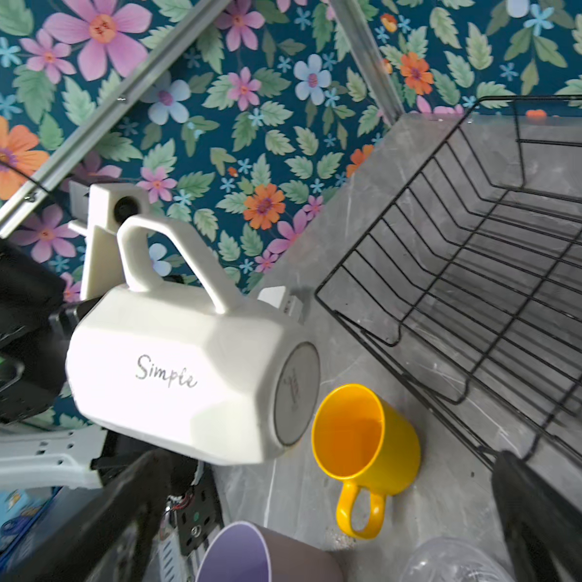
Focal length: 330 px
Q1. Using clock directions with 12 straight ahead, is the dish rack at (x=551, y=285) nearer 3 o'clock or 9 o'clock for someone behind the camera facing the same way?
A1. 3 o'clock.

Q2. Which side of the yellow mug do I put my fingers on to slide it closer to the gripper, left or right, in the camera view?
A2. Right.

